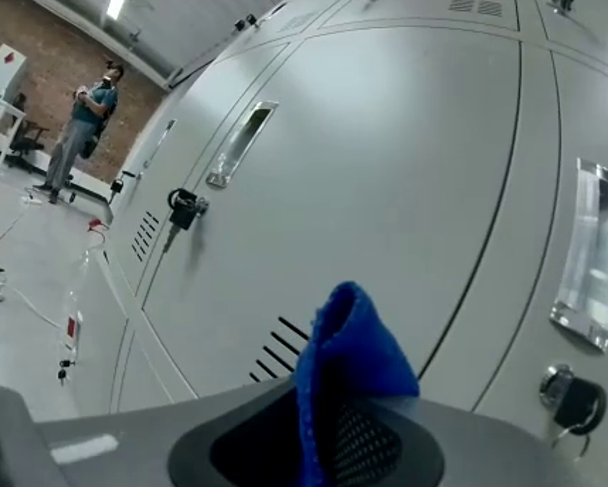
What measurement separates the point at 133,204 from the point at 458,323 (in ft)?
1.543

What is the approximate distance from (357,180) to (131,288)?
309mm

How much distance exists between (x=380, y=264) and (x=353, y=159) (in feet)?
0.246

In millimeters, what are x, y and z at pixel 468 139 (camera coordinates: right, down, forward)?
(99, -68, 108)

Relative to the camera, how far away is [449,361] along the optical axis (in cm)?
7.8

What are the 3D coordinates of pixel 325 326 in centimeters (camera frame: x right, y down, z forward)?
(0.9, 3.3, 8.1)

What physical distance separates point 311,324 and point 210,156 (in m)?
0.223

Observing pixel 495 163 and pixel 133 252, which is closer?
pixel 495 163

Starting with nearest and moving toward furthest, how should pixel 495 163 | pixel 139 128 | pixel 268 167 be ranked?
pixel 495 163, pixel 268 167, pixel 139 128

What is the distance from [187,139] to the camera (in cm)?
29.5

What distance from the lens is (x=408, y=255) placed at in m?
0.104

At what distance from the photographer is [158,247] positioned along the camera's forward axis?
23.3cm

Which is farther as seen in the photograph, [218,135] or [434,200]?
[218,135]

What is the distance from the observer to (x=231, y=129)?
9.27 inches

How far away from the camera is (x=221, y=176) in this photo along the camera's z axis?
0.209m

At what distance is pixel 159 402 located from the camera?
156 millimetres

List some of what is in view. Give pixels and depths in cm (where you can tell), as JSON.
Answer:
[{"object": "blue cloth", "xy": [343, 384]}, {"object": "locker door", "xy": [423, 187], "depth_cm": 11.3}]

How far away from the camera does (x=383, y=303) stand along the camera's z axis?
0.102m
